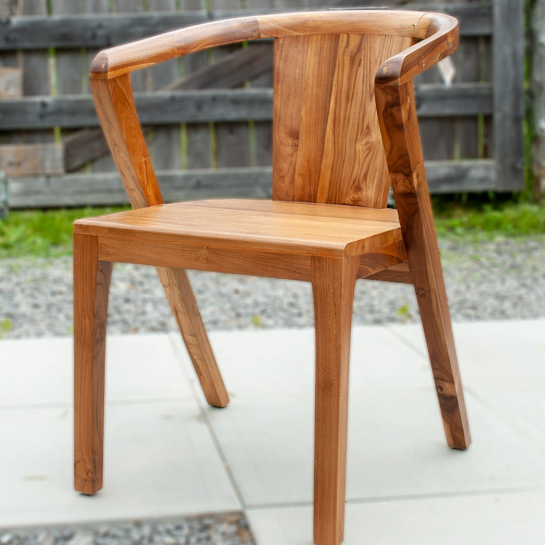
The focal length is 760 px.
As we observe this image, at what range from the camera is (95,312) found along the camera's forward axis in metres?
1.26

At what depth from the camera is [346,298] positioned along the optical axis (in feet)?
3.51

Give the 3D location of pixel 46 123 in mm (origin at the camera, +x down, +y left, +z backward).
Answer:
(-793, 1202, -4064)

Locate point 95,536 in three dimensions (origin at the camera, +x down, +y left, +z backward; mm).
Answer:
(423, 284, -1224)

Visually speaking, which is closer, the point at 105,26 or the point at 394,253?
the point at 394,253

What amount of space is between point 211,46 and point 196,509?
87 centimetres

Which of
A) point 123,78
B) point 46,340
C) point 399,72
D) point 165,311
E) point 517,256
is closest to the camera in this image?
point 399,72

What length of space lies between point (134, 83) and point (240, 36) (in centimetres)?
272

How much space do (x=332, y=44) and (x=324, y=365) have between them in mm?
776

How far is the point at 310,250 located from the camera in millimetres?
1056

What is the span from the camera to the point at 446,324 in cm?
136

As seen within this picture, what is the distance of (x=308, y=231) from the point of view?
115 cm

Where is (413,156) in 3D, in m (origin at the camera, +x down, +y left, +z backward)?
(-0.18, -0.22, -1.21)

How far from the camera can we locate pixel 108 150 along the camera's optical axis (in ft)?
13.7

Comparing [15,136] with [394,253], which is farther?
[15,136]

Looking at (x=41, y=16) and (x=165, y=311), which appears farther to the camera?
(x=41, y=16)

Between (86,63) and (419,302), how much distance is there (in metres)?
3.25

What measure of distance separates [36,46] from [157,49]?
2970 mm

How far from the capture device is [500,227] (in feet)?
13.6

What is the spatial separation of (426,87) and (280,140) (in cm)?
272

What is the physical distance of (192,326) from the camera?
5.12ft

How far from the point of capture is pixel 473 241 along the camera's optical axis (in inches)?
154

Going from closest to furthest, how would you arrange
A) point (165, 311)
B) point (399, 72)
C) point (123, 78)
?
point (399, 72) → point (123, 78) → point (165, 311)
